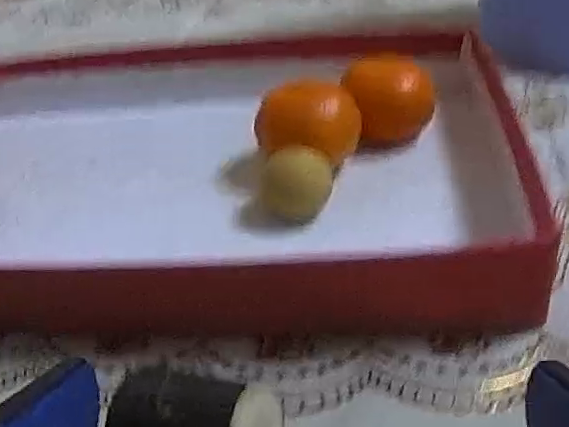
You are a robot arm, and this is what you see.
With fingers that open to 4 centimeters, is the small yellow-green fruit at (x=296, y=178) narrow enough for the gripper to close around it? Yes.
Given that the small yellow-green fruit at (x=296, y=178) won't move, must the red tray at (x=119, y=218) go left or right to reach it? right
